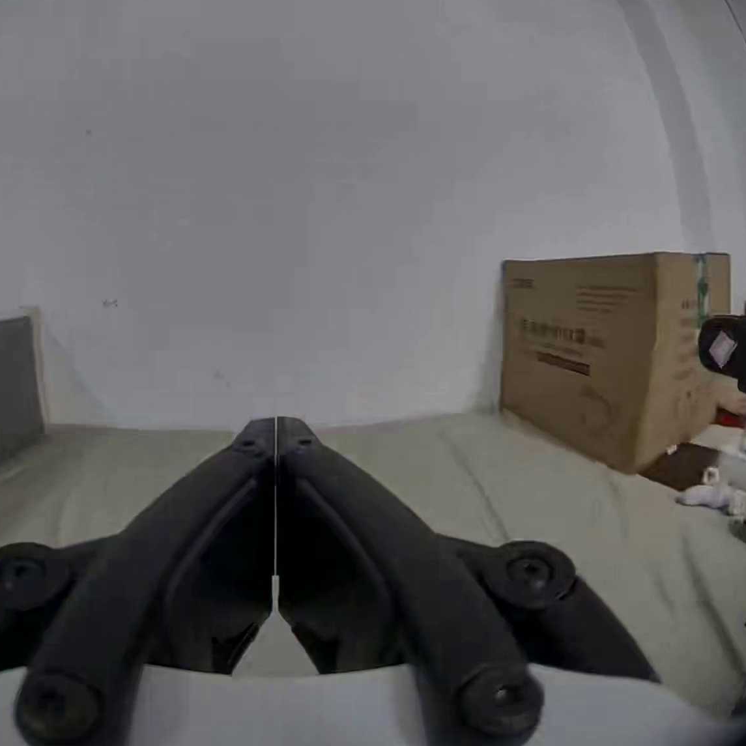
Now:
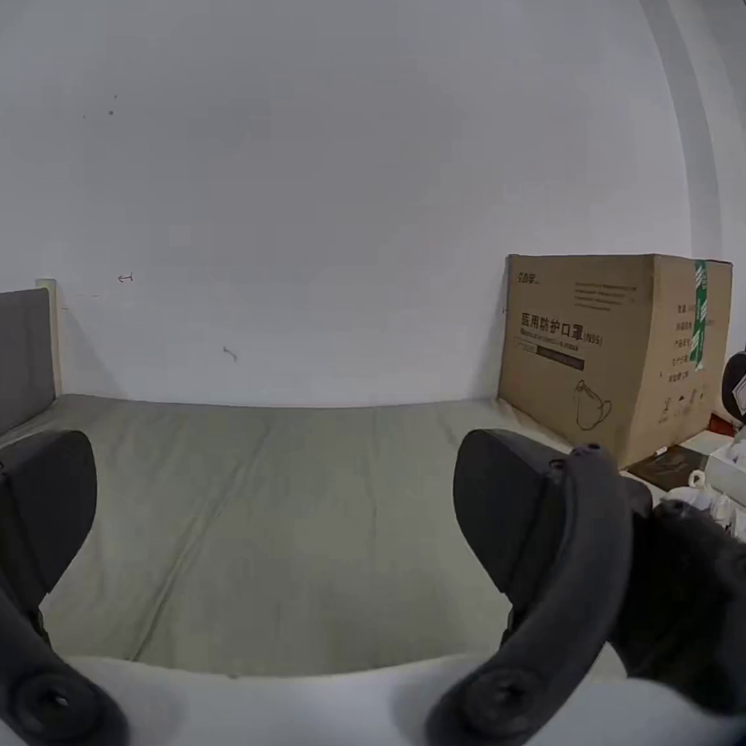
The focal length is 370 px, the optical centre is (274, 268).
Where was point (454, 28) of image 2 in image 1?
[438, 34]
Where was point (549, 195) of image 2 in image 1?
[541, 198]
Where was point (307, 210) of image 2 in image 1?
[296, 225]
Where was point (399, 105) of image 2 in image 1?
[386, 114]
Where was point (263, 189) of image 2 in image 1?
[250, 205]
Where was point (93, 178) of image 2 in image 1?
[74, 199]
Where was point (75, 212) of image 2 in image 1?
[57, 234]
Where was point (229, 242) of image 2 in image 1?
[217, 261]
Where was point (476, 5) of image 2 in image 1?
[459, 9]
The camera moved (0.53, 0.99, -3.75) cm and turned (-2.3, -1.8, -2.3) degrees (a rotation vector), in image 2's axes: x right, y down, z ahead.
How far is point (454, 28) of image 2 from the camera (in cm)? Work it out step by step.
Match in image 1: (438, 34)
Lens distortion: too large to triangulate
Depth ~ 107.3 cm
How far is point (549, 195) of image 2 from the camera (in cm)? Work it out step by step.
Match in image 1: (541, 198)
Lens distortion: too large to triangulate
Depth ~ 109.0 cm
